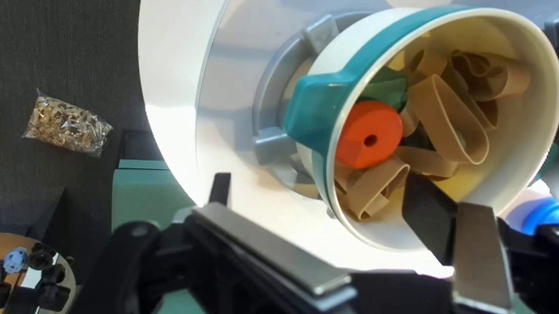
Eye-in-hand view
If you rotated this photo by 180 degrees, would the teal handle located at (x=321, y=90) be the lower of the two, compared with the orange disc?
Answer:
yes
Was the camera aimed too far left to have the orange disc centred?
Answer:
yes
